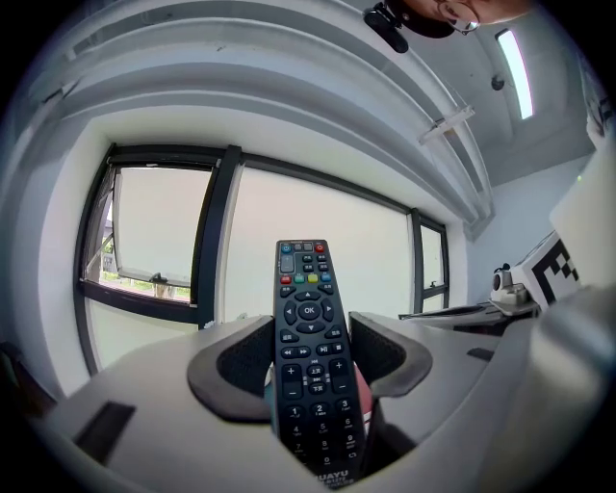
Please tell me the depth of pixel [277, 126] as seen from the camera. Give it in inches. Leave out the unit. 22.2
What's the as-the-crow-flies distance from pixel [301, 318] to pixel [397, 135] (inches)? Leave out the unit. 47.3
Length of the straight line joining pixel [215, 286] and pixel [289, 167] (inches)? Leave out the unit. 30.8
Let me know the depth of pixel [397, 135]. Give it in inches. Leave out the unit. 29.8
